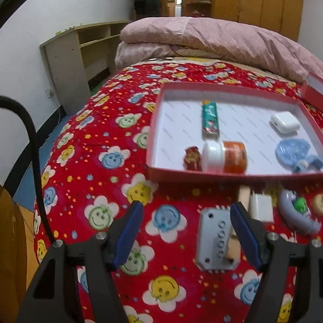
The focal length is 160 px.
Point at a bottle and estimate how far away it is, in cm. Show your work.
Location: (225, 157)
Edge pixels: (223, 172), (226, 141)
Apparent size = sqrt((226 - 223)**2 + (172 - 141)**2) = 31 px
Physical size ~ 3.2 cm
Distance = focal length * physical size / apparent size = 160 * 3.2 / 31 = 16.5 cm
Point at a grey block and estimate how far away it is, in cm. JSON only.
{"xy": [215, 241], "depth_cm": 13.6}
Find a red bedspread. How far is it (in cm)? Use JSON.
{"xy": [93, 167], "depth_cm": 18.0}
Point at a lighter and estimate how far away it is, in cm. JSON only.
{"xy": [210, 117], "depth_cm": 22.4}
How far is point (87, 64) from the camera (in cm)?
122.6
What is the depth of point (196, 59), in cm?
56.5
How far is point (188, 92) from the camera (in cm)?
25.8
